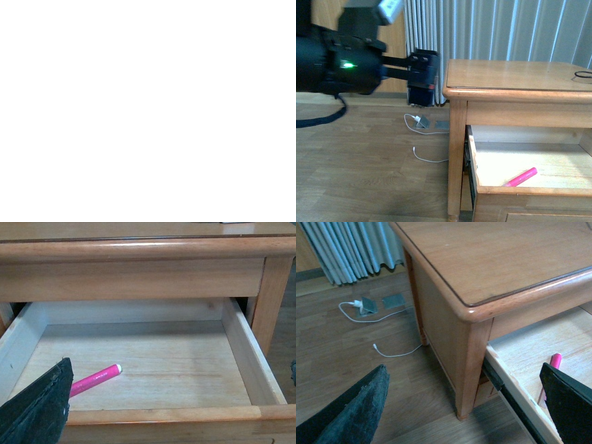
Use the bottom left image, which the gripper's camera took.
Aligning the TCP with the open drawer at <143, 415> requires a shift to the left.
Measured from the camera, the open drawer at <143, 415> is 23.0 centimeters away.
